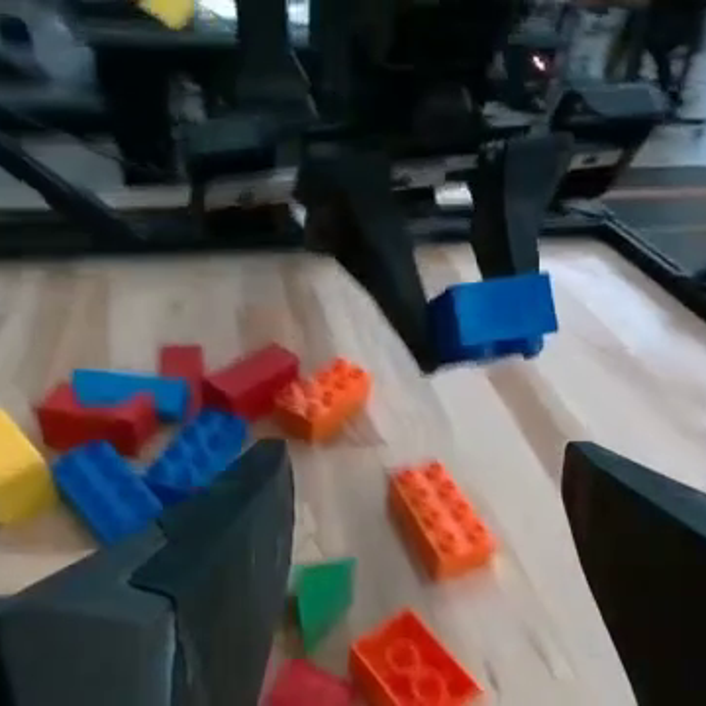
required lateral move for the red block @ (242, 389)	left
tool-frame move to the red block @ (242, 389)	9 cm to the left, 10 cm down and 26 cm forward
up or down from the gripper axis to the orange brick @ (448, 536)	down
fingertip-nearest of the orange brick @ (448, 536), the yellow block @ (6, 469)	the orange brick
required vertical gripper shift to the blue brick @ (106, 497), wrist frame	12 cm down
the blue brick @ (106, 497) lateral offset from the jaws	15 cm to the left
